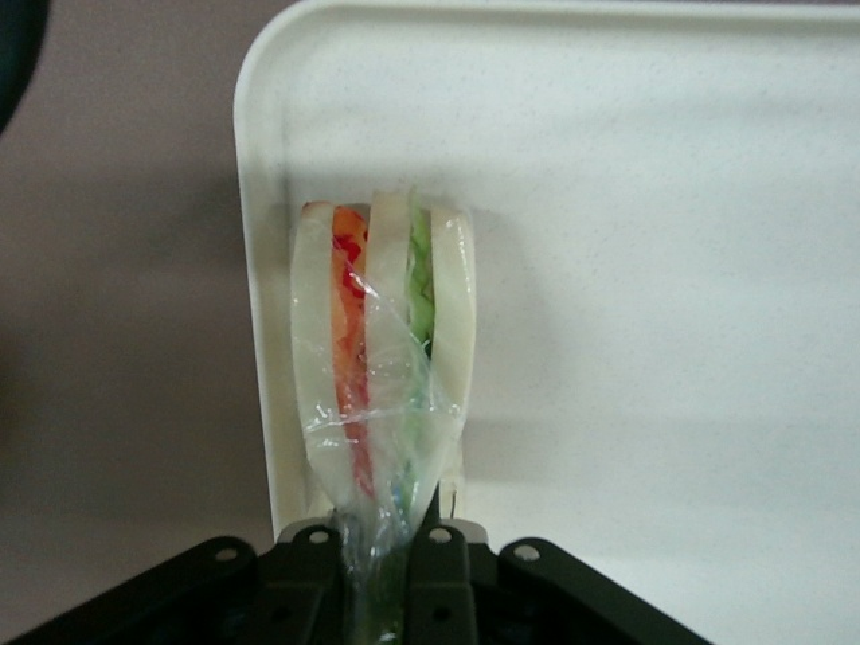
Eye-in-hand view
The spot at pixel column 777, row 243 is 0 mm above the tabletop.
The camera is 169 mm above the tabletop.
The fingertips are 39 mm off the tabletop.
